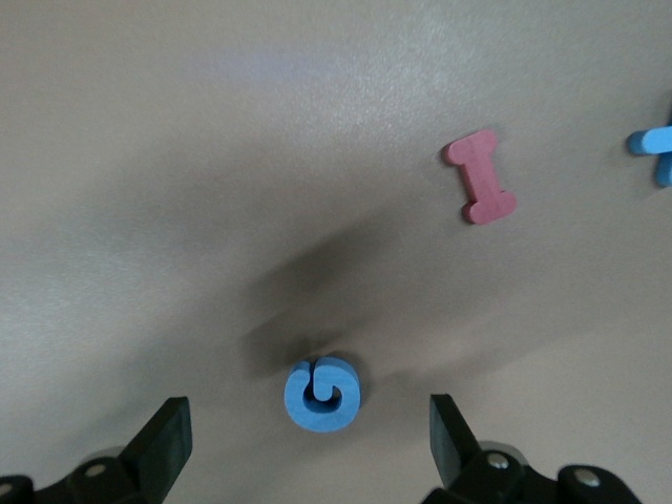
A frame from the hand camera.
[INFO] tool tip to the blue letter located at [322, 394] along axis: 0.6 centimeters.
